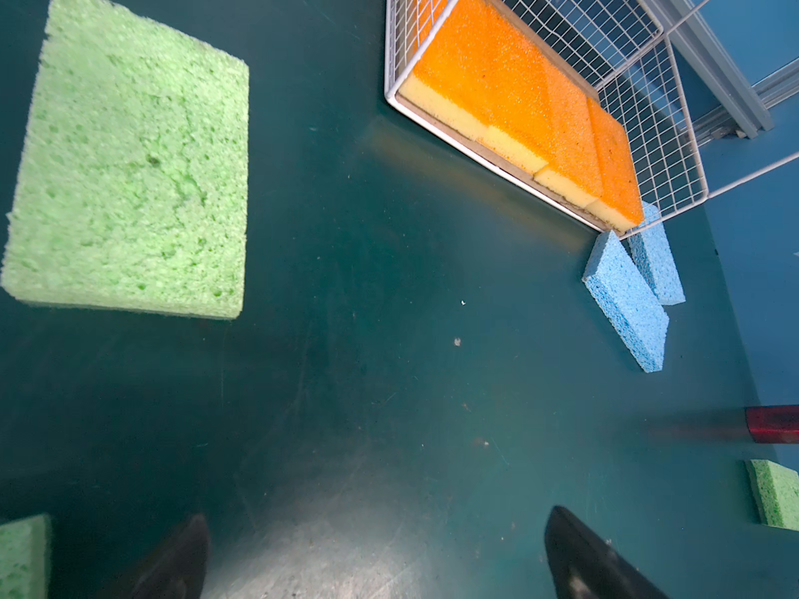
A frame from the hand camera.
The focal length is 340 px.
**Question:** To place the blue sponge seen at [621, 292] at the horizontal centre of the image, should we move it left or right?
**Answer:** left

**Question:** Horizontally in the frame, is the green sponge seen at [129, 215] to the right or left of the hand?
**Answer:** left

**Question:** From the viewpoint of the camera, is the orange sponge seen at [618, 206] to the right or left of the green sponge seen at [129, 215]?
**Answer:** right

